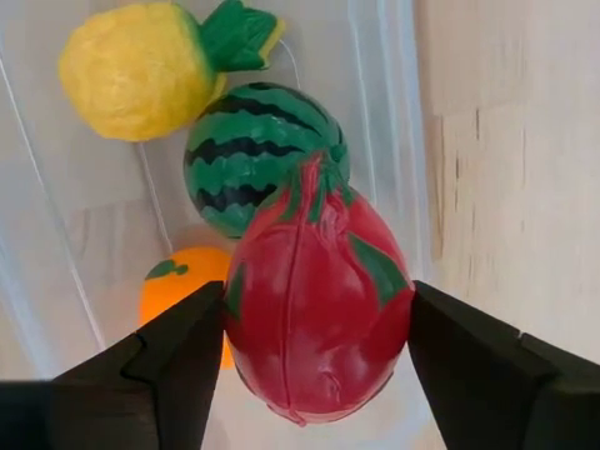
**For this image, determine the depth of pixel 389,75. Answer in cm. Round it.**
~18 cm

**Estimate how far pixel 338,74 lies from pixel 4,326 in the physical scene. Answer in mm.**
~210 mm

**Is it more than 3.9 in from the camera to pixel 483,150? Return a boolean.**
true

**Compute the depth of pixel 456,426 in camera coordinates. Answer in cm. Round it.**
~8 cm

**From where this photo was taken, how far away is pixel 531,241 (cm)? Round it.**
~21 cm

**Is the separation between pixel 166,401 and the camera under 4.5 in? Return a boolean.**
true

